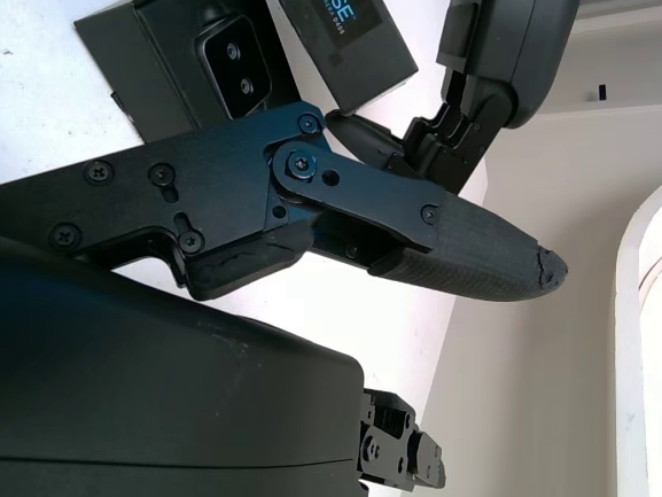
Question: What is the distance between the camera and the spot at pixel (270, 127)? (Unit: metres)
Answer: 0.083 m

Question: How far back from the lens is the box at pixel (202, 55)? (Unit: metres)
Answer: 0.200 m

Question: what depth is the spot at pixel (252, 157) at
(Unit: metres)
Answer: 0.080 m

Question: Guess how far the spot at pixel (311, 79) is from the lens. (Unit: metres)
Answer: 0.369 m

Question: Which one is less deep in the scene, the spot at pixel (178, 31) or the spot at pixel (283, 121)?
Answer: The spot at pixel (283, 121)

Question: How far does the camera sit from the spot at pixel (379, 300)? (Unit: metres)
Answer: 0.558 m

